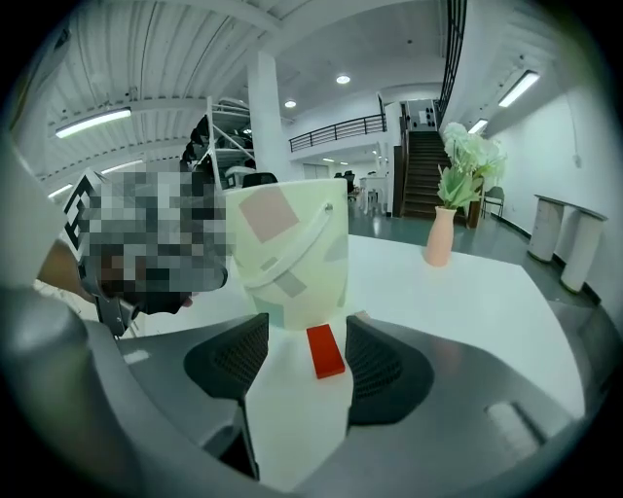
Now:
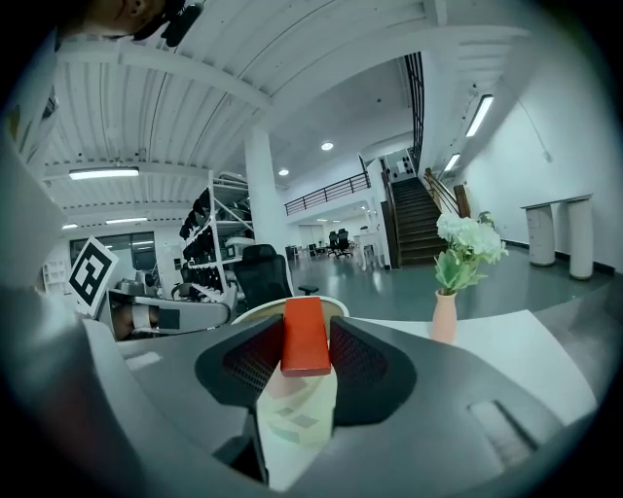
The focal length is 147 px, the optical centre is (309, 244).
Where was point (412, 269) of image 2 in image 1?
[413, 221]
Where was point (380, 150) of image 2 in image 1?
[402, 94]
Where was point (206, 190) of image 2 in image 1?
[205, 117]
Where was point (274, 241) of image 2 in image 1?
[276, 171]
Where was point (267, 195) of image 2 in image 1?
[270, 122]
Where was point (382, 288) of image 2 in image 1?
[380, 233]
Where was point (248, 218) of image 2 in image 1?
[250, 146]
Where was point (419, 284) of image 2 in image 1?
[418, 235]
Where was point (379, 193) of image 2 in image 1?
[394, 138]
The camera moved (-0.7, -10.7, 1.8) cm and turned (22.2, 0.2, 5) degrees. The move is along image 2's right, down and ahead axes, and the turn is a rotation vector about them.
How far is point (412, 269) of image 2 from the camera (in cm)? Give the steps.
Same point in image 1: (413, 221)
Lens distortion: too large to triangulate
Depth by eye ≈ 219.4 cm
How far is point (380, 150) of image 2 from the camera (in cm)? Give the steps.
Same point in image 1: (402, 94)
Lens distortion: too large to triangulate
Depth by eye ≈ 479.6 cm
